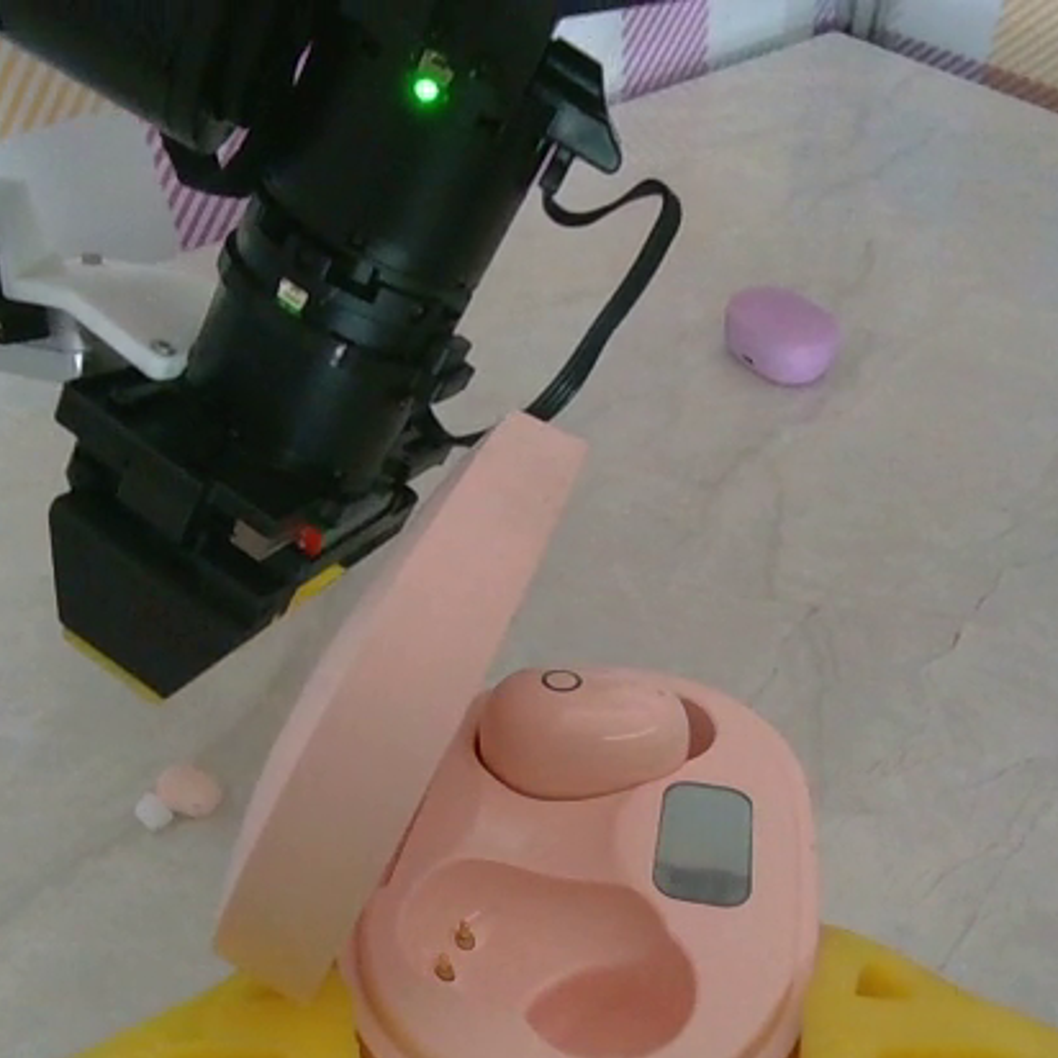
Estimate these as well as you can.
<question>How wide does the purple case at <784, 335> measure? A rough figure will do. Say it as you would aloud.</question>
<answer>Five centimetres</answer>
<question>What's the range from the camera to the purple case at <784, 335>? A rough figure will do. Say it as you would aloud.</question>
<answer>Forty-eight centimetres</answer>
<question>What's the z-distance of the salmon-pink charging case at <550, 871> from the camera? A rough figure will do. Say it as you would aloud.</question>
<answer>Nine centimetres</answer>
